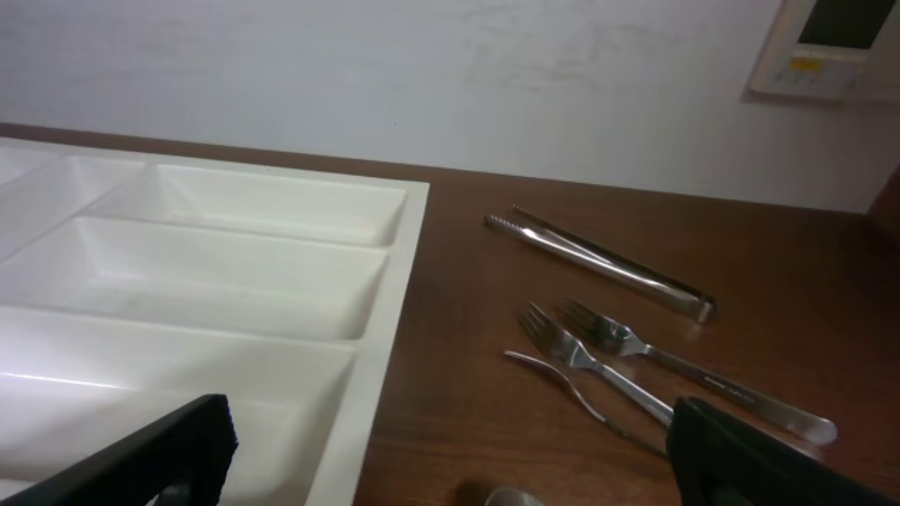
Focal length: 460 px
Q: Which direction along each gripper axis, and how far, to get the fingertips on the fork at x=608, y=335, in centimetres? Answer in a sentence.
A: Move the gripper 12.1 centimeters to the right, 12.9 centimeters down and 21.6 centimeters forward.
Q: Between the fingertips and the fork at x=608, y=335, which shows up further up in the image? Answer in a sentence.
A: The fork at x=608, y=335 is further up in the image.
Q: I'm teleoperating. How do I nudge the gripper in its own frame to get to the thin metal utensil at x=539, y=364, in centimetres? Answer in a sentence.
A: Move the gripper 6.5 centimeters to the right, 13.6 centimeters down and 18.9 centimeters forward.
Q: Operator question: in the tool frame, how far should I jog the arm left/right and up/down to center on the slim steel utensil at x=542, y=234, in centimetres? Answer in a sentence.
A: It's 9.6 centimeters to the right and 10.8 centimeters down in the gripper's frame.
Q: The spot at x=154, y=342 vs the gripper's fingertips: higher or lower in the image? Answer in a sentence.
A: In the image, the spot at x=154, y=342 appears higher than the gripper's fingertips.
